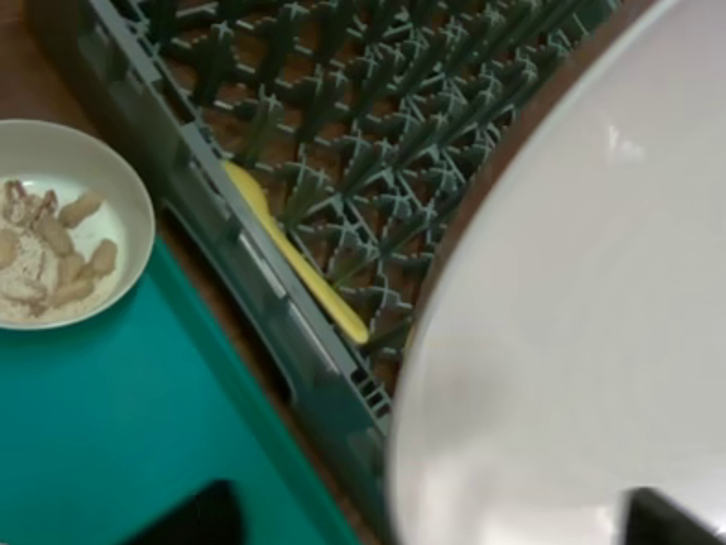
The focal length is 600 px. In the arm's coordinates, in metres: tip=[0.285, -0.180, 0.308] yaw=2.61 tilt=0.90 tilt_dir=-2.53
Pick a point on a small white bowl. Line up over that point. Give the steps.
Small white bowl: at (45, 154)
Going straight down, the gripper lands at: (186, 504)
Offset right in the picture ≈ -0.110 m
Offset up in the picture ≈ 0.193 m
Picture right, in the arm's axes = (cos(yaw), sin(yaw)) = (cos(2.61), sin(2.61)) = (-0.862, 0.507)
Picture up, in the arm's axes = (-sin(yaw), cos(yaw)) = (-0.507, -0.862)
Move = offset right × picture right + offset up × picture up = -0.110 × (-0.862, 0.507) + 0.193 × (-0.507, -0.862) = (-0.003, -0.222) m
New position = tip + move = (0.285, -0.180) + (-0.003, -0.222) = (0.282, -0.402) m
Distance to move = √((-0.003)² + (-0.222)²) = 0.222 m
Lined up to begin with (within 0.02 m)? 0.222 ≥ 0.02, so no
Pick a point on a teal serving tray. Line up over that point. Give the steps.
Teal serving tray: at (76, 423)
Going straight down, the gripper lands at: (186, 504)
Offset right in the picture ≈ -0.067 m
Offset up in the picture ≈ 0.042 m
Picture right, in the arm's axes = (cos(yaw), sin(yaw)) = (cos(2.61), sin(2.61)) = (-0.862, 0.507)
Picture up, in the arm's axes = (-sin(yaw), cos(yaw)) = (-0.507, -0.862)
Move = offset right × picture right + offset up × picture up = -0.067 × (-0.862, 0.507) + 0.042 × (-0.507, -0.862) = (0.036, -0.070) m
New position = tip + move = (0.285, -0.180) + (0.036, -0.070) = (0.321, -0.250) m
Distance to move = √(0.036² + (-0.070)²) = 0.079 m
Lined up to begin with (within 0.02 m)? 0.079 ≥ 0.02, so no
